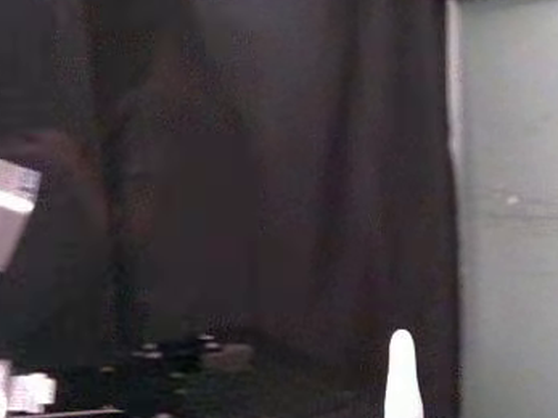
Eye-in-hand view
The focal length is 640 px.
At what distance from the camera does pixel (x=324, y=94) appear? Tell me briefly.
Its depth is about 36.1 in.

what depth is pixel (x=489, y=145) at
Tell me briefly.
Approximately 35.5 in.

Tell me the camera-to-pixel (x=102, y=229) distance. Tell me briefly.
It's about 33.4 in away.

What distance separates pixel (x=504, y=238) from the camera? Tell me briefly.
Somewhere near 35.2 in.

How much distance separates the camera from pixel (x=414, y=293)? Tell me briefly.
It's 37.2 in away.

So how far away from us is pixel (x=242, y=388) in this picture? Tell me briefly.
About 27.9 in from the camera.

